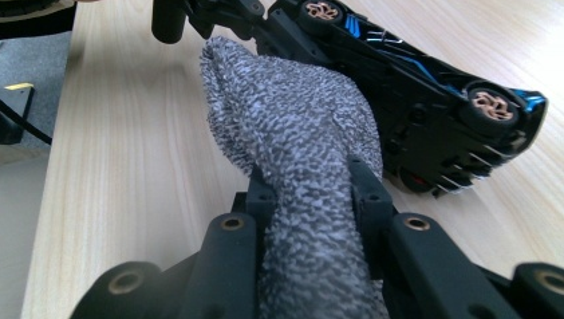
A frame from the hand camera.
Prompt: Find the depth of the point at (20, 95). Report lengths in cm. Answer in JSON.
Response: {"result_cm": 129.3}

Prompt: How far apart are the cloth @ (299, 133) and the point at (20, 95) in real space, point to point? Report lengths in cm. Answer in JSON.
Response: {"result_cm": 170.7}

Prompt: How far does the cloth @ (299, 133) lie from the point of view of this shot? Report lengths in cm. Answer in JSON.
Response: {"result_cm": 8.9}

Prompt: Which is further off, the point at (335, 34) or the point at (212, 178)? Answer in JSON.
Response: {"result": "point at (212, 178)"}

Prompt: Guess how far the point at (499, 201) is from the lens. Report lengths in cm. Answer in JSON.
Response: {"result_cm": 17.3}

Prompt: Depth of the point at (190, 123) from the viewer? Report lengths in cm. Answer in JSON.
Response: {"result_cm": 21.5}

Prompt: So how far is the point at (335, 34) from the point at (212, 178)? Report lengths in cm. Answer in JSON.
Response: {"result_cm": 11.2}

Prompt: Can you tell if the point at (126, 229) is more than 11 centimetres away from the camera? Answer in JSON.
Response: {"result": true}

